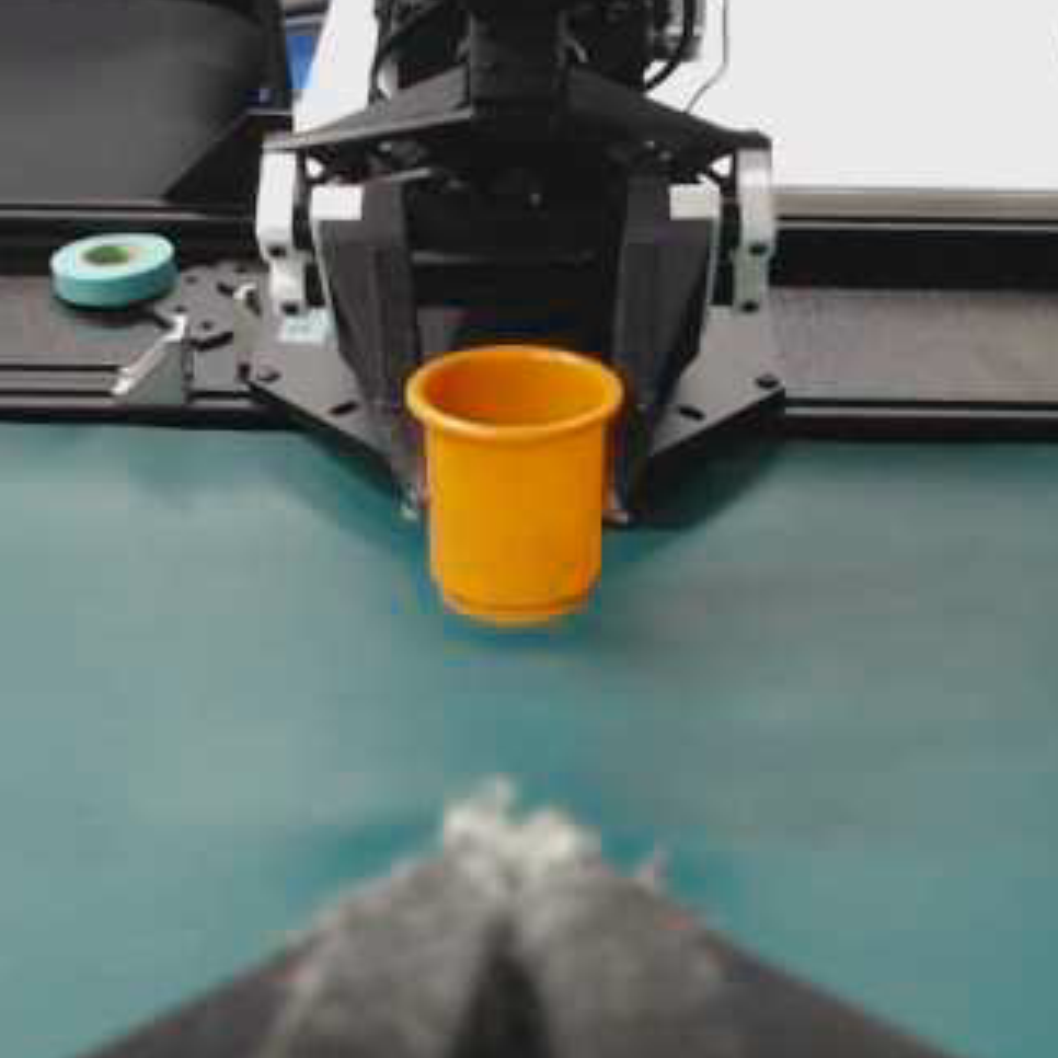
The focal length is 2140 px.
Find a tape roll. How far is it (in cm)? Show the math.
Position in the image: (110, 267)
Opposite edges: (50, 280), (174, 265)
Size in the image = √((174 − 50)² + (280 − 265)²) = 125 px
True size ≈ 5.0 cm
Distance = focal length × true size ÷ size in the image = 2140 × 5.0 ÷ 125 = 85.6 cm
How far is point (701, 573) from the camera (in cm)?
70.8
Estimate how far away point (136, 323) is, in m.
0.856
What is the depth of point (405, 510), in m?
0.738
